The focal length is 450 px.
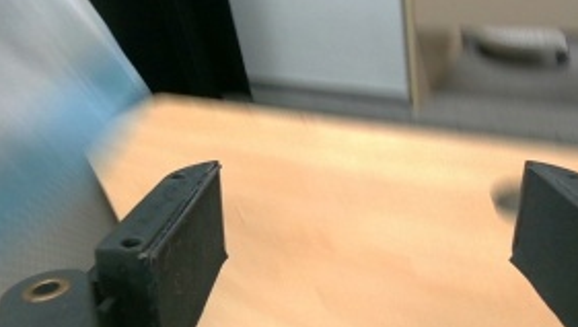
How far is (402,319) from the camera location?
1.022ft

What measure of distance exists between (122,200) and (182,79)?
1352 mm

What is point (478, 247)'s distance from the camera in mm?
346

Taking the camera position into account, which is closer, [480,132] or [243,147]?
[243,147]

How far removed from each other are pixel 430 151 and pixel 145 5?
4.671ft

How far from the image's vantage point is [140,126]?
66.8 centimetres

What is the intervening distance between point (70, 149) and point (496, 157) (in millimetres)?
396

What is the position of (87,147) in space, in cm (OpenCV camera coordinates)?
(-6.8, -0.6, 15.8)

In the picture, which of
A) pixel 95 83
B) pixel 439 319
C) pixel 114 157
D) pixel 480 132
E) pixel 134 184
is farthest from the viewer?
pixel 480 132

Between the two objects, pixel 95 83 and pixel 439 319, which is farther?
pixel 439 319

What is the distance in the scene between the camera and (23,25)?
150 millimetres

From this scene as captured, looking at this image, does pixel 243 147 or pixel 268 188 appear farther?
pixel 243 147

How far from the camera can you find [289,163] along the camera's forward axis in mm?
505

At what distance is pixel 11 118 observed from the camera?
13.4cm

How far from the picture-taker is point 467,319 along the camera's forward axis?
299 mm

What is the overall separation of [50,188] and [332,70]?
1.714 metres

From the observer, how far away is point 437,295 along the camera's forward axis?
32.1cm

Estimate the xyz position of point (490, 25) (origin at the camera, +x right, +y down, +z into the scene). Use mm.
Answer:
(642, -440, 1362)

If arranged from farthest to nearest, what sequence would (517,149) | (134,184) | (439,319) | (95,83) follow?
(134,184) > (517,149) > (439,319) > (95,83)

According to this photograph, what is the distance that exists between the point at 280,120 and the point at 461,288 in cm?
34.1

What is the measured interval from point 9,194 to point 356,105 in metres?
1.720

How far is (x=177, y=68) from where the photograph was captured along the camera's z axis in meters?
1.769

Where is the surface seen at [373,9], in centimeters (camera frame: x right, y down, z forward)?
(29.7, -54.1, 153.9)
